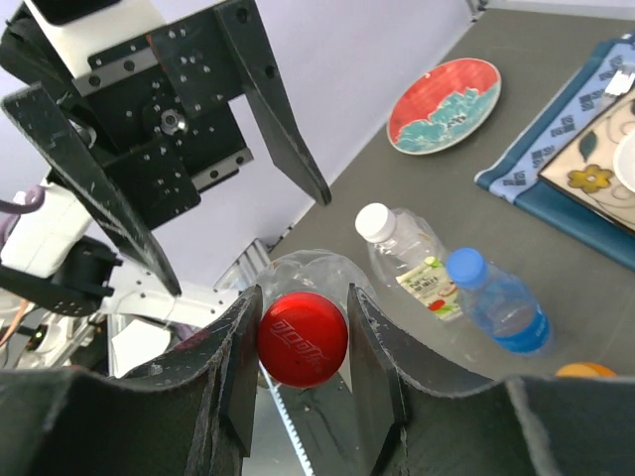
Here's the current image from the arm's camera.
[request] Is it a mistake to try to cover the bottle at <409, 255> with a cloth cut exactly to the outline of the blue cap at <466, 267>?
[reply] Yes
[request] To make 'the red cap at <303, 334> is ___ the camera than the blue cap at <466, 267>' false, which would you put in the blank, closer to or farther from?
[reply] Farther from
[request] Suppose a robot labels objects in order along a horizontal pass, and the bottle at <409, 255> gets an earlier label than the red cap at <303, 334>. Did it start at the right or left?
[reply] Right
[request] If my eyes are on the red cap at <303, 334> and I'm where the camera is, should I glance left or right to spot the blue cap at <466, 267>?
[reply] Right
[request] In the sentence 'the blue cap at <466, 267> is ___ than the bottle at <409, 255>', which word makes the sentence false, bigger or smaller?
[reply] Bigger
